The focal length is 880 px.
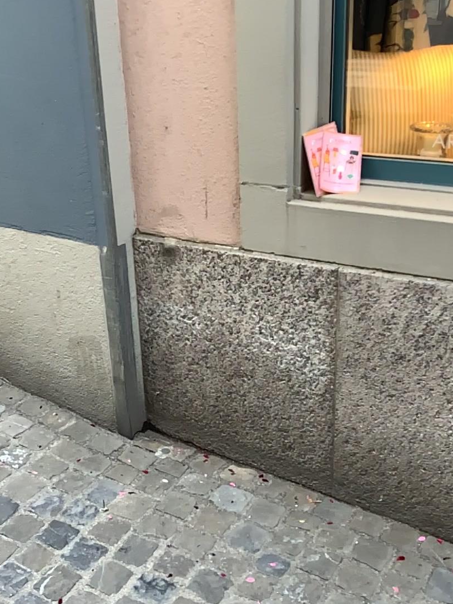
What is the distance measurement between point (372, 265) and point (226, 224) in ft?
1.35

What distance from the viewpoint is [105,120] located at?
2266mm

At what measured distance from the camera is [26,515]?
2276 millimetres

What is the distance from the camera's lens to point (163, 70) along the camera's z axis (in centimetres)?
224

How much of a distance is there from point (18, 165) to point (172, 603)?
1.26 meters

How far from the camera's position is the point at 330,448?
7.72ft

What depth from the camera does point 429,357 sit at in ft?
6.98

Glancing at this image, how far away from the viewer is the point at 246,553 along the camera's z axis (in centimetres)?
219

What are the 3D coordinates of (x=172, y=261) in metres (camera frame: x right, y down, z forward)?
(-0.15, -0.11, 2.43)

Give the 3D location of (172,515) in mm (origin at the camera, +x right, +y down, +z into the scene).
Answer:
(-144, 568, 2315)

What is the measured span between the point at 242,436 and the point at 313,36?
1082mm

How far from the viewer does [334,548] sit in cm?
222

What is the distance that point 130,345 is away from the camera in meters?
2.55

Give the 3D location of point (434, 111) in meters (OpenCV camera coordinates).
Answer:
(0.53, -0.48, 2.29)

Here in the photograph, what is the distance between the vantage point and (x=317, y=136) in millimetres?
2135

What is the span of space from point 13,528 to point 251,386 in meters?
0.73
